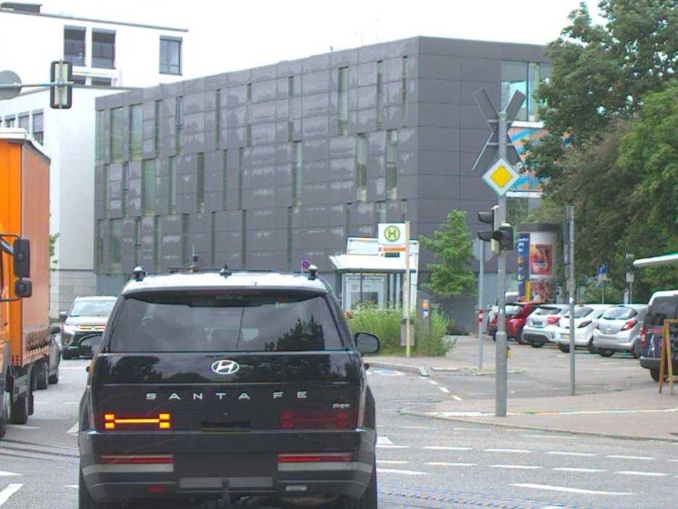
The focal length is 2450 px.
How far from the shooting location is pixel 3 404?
2735cm

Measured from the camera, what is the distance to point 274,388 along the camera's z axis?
46.9 ft

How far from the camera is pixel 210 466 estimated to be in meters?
14.3

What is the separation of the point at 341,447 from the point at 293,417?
367 millimetres

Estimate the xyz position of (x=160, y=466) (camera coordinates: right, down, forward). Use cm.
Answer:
(-104, 122, 1422)

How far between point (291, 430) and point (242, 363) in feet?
1.68

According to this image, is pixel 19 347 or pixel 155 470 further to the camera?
pixel 19 347

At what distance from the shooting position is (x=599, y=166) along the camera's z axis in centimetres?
7987

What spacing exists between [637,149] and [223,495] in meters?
65.0

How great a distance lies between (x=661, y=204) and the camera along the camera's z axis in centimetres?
7786

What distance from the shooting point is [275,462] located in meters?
14.3

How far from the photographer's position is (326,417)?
47.2 ft

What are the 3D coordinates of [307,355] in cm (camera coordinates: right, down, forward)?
(-18, 59, 1424)

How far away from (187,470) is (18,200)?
15544 millimetres

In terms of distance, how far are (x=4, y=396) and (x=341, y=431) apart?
13.7 metres

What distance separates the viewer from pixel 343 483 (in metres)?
14.3

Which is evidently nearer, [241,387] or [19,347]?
[241,387]

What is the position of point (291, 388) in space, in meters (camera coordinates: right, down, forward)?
(-0.28, 0.78, 14.31)

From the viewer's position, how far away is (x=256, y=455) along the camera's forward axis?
14.2 m

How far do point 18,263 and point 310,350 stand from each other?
1522cm
